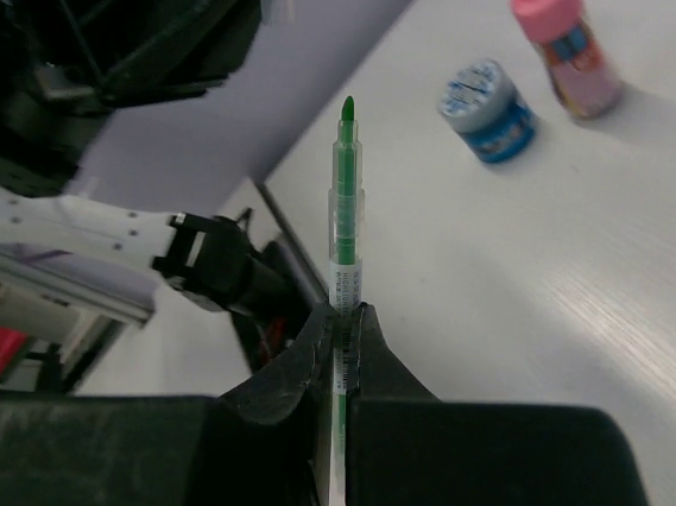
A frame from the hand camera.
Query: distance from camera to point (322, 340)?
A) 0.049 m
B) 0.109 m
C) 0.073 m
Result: B)
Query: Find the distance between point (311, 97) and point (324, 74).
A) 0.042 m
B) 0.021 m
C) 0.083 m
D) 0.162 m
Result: A)
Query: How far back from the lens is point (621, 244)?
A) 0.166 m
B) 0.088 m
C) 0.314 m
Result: C)
